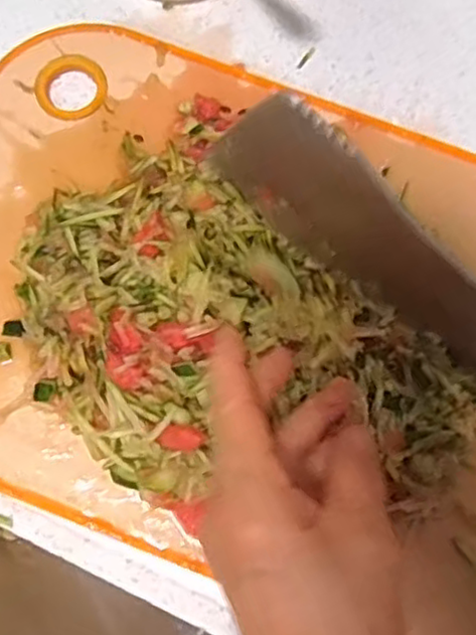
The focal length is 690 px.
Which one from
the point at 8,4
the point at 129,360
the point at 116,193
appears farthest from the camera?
the point at 8,4

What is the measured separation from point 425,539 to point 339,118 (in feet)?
0.784

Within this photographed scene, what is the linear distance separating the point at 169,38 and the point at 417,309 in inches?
9.83

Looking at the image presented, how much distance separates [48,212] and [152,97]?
0.313ft

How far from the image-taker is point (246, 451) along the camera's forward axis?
0.249 m

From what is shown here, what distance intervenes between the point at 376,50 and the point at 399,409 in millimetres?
226

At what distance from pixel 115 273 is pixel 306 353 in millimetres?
109

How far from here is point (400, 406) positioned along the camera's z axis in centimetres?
36.4

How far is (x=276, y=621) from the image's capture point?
23.2 centimetres

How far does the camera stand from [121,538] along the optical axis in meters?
0.361

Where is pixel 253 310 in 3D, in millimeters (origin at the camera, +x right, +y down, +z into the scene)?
(8, -4, 356)

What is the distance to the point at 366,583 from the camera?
0.237 meters

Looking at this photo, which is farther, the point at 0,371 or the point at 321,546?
the point at 0,371

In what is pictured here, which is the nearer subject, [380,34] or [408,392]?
[408,392]

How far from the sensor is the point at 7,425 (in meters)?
0.364

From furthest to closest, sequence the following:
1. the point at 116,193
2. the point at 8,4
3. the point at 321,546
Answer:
the point at 8,4 > the point at 116,193 > the point at 321,546

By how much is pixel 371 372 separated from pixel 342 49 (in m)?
0.209

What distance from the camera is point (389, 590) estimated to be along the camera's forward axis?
0.783 ft

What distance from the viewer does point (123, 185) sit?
1.274ft

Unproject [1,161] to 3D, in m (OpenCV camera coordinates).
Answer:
(-0.137, -0.090, 0.390)

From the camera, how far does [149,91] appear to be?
404 millimetres

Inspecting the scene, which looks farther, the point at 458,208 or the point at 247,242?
the point at 458,208

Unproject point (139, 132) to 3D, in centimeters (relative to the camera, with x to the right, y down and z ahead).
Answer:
(-5.9, -11.0, 40.0)
